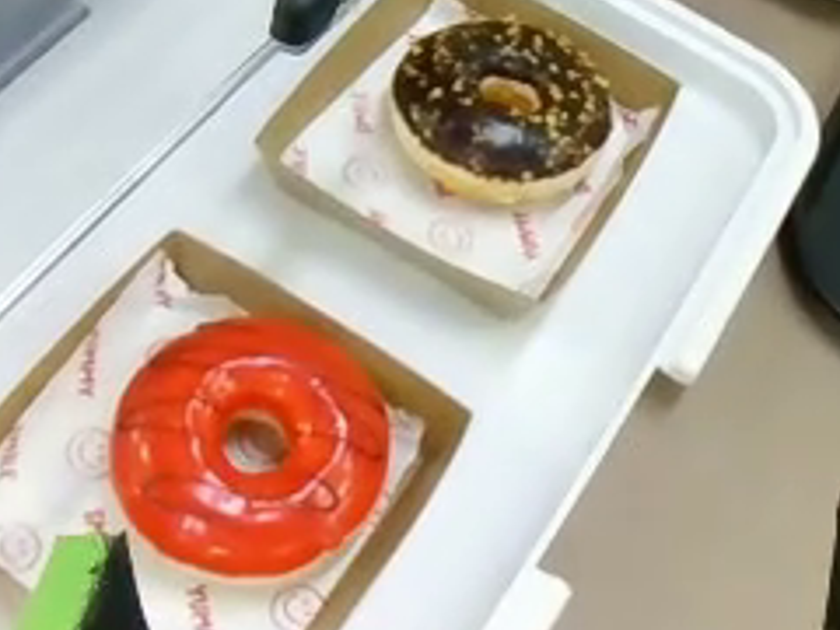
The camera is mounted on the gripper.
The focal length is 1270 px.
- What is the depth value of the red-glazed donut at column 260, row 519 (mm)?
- 393 millimetres
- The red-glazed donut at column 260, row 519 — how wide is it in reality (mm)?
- 91 millimetres
